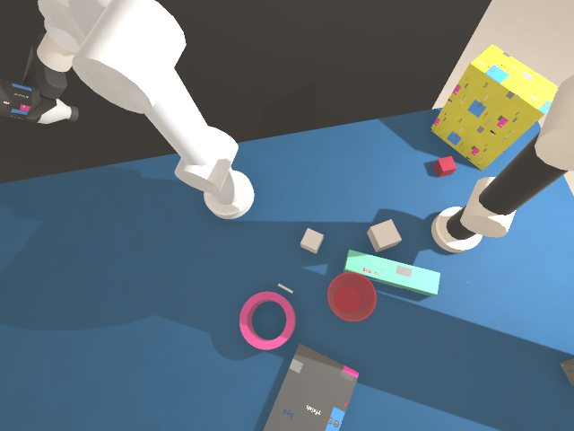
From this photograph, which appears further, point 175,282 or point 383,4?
point 383,4

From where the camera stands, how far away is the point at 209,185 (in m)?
0.567

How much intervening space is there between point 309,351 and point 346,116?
36.57 inches

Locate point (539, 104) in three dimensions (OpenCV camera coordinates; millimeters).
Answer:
(423, -185, 539)

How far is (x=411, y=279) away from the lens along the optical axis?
632 millimetres

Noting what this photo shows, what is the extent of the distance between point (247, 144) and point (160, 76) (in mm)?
451

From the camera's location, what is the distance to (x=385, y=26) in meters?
0.889

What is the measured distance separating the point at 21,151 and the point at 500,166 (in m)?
1.515

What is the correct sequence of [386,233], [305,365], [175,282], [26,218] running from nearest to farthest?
[305,365] < [386,233] < [175,282] < [26,218]

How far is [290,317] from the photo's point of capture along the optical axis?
61.6 centimetres

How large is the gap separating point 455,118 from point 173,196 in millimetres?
657

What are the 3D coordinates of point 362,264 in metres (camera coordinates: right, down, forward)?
(0.153, 0.099, 0.648)

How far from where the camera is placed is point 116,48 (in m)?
0.316

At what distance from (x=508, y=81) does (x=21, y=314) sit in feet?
3.533

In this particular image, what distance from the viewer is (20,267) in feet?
2.436

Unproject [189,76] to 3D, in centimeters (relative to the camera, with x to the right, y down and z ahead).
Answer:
(-28.9, -41.1, 95.5)

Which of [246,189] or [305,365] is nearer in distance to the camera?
[305,365]

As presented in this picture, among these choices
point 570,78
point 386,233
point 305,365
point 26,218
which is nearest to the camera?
point 570,78

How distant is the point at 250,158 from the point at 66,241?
0.473 meters

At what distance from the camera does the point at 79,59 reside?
0.318 metres

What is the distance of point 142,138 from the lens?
47.25 inches

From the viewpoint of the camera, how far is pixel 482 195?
519 millimetres

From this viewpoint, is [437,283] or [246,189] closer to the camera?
[437,283]
